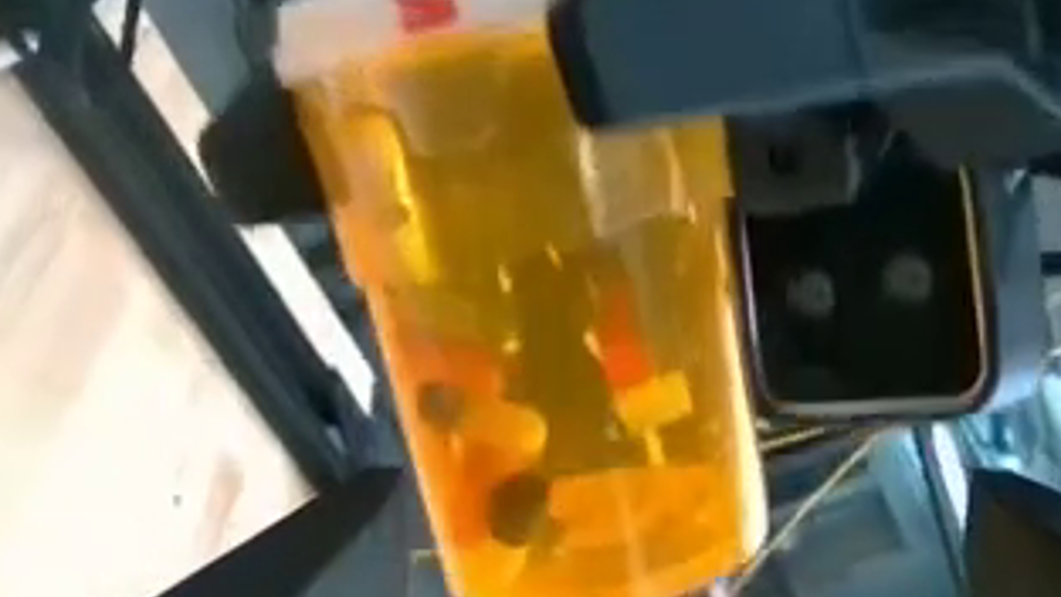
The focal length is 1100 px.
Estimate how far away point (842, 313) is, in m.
0.19
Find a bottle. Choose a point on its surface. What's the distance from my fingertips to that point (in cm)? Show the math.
Where the fingertips would meet: pixel (707, 508), depth ≈ 10.9 cm
Bottle: pixel (550, 354), depth ≈ 11.4 cm
Forward = object depth − fingertip depth = 11.4 − 10.9 = 0.5 cm
Right of the fingertips ≈ -1.6 cm
Down from the fingertips ≈ -1.5 cm
Straight-line distance = √(forward² + right² + down²) = √(0.5² + (-1.6)² + (-1.5)²) = 2.2 cm
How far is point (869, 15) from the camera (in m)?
0.12
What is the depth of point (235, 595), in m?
0.08
